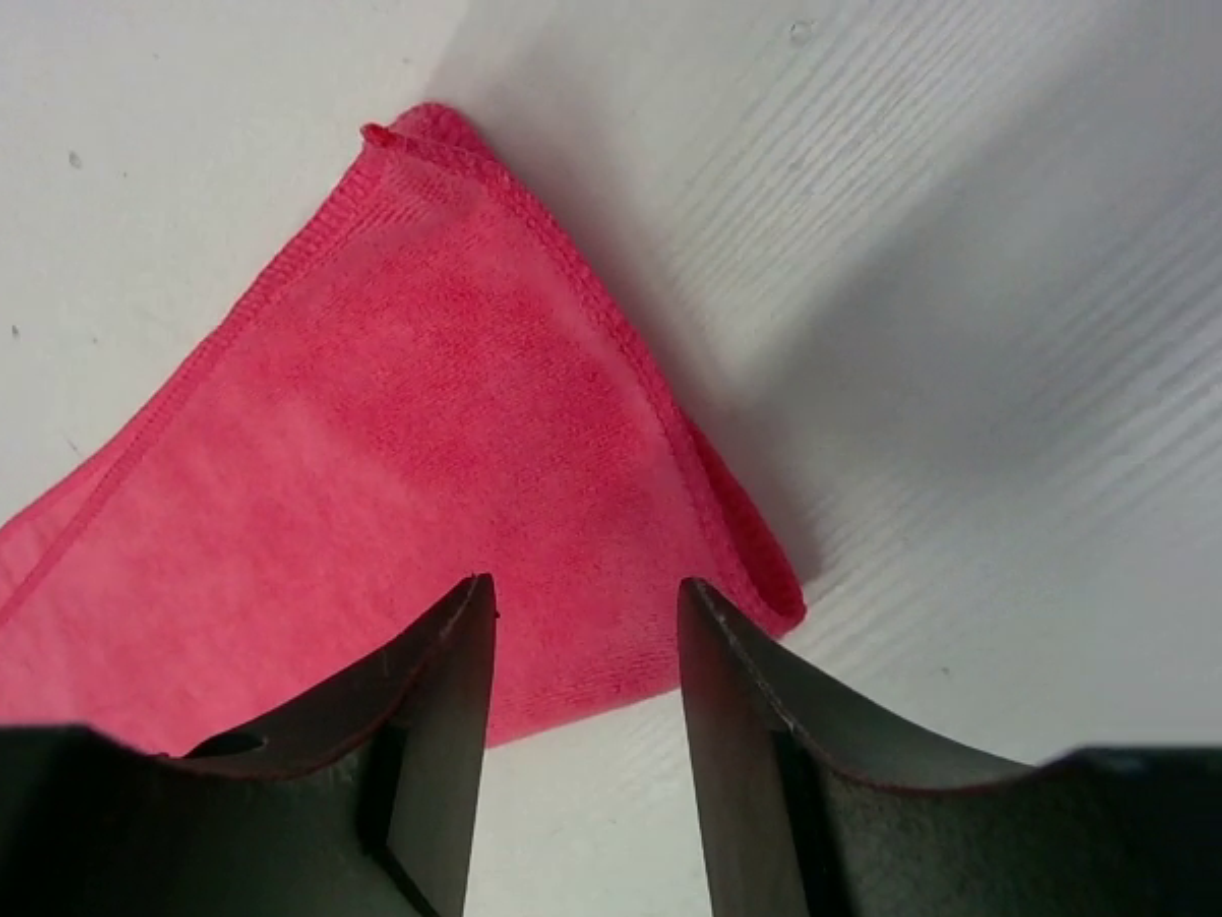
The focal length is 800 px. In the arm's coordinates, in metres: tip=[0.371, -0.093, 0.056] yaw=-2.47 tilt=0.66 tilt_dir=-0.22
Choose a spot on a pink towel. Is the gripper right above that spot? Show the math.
Pink towel: pixel (428, 405)
Spot straight below the gripper: (664, 518)
Offset right in the image ≈ -0.063 m
Offset up in the image ≈ 0.021 m
Image right, in the arm's axes = (cos(yaw), sin(yaw)) = (cos(-2.47), sin(-2.47)) = (-0.783, -0.622)
Image up, in the arm's axes = (-sin(yaw), cos(yaw)) = (0.622, -0.783)
Move = offset right * image right + offset up * image up = -0.063 * (-0.783, -0.622) + 0.021 * (0.622, -0.783) = (0.062, 0.023) m
New position = tip + move = (0.371, -0.093) + (0.062, 0.023) = (0.433, -0.070) m
Distance to move = sqrt(0.062^2 + 0.023^2) = 0.066 m
Lined up (within 0.02 m)? 0.066 >= 0.02, so no
